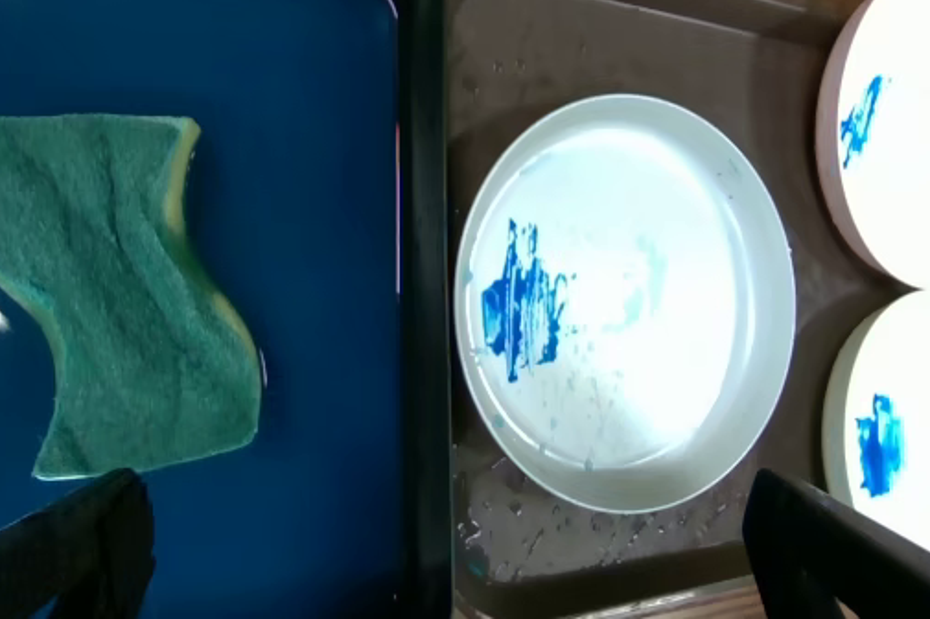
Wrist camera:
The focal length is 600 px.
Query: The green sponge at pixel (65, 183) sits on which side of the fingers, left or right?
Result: left
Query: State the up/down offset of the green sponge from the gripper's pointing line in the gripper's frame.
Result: up by 0.9 inches
